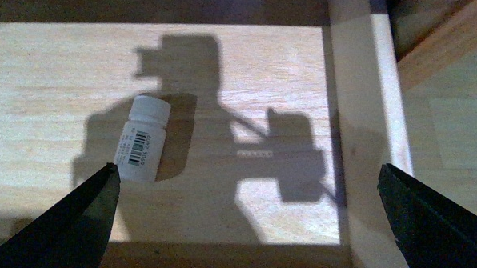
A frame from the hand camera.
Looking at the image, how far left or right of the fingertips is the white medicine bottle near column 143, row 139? left: 0.06 m
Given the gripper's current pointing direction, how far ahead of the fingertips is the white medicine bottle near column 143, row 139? 0.10 m
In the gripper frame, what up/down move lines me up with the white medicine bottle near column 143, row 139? down: 0.06 m
